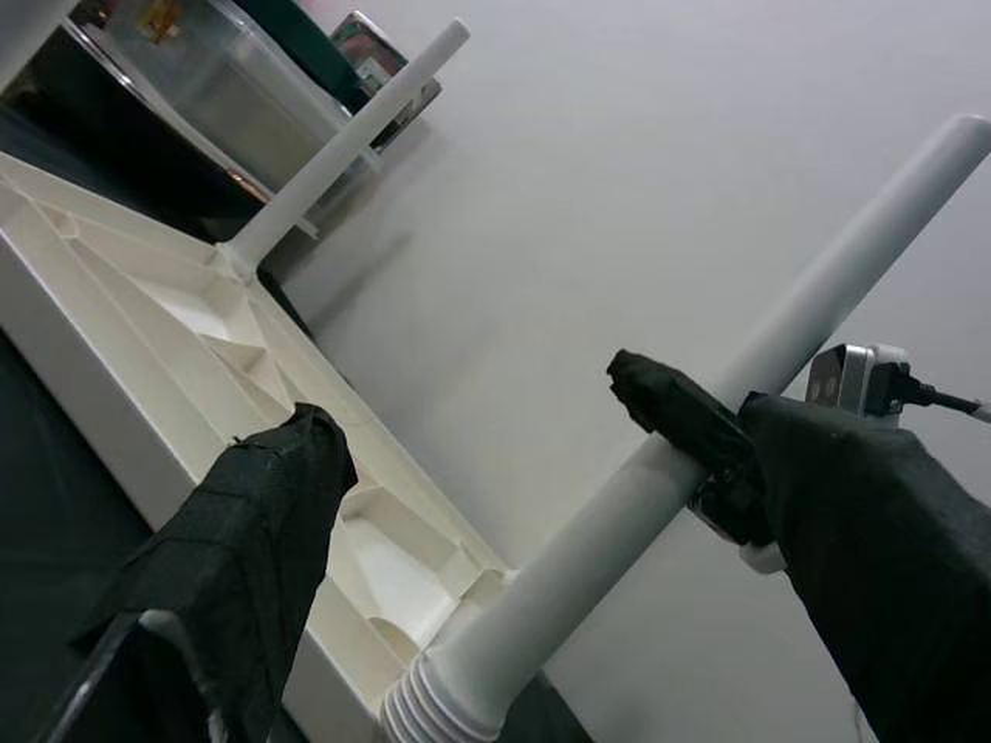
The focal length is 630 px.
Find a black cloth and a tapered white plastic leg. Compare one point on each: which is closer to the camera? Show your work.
Black cloth: at (883, 537), depth ≈ 7.1 cm
Tapered white plastic leg: at (253, 243), depth ≈ 66.2 cm
Depths: 7.1 < 66.2
Closer: black cloth
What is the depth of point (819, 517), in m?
0.08
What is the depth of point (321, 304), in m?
0.84
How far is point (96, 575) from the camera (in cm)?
25.4
